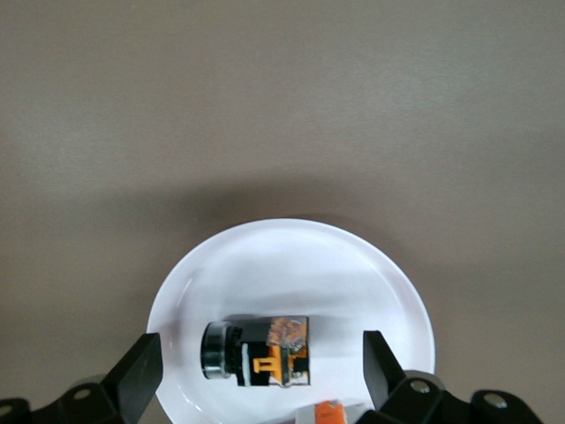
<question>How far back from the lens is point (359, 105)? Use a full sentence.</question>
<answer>The estimated depth of point (359, 105) from the camera is 20.6 cm.</answer>
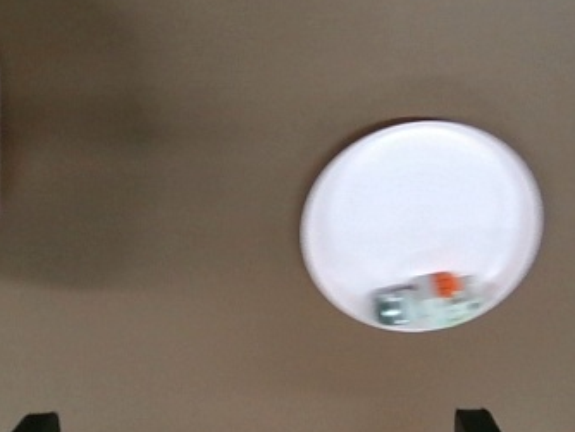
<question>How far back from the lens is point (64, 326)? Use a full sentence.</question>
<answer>The estimated depth of point (64, 326) from the camera is 59.6 cm.</answer>
